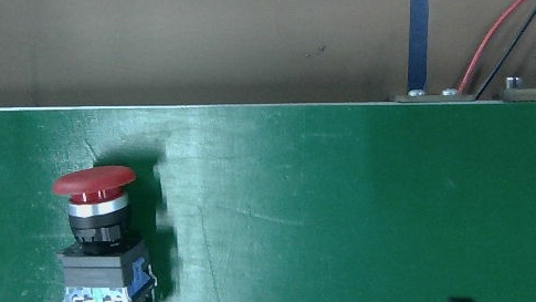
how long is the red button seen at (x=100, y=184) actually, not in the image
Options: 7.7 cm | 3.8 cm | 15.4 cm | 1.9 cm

3.8 cm

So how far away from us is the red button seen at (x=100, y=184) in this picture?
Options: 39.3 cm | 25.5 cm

25.5 cm

